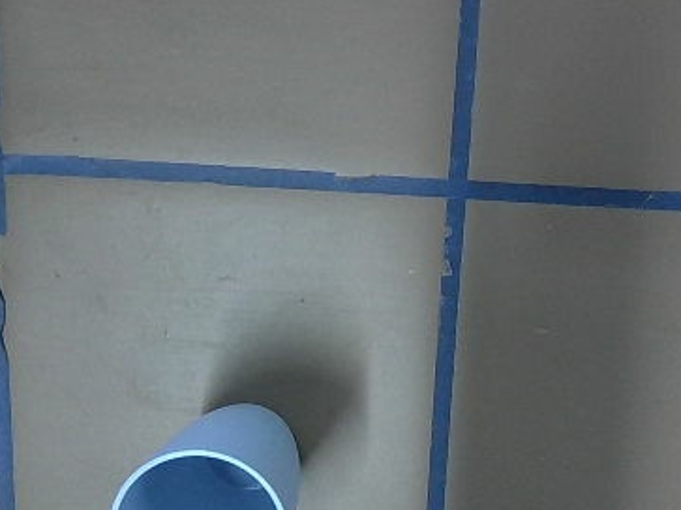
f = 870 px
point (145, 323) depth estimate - 47.9 cm.
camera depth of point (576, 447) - 46.7 cm.
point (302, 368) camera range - 47.5 cm.
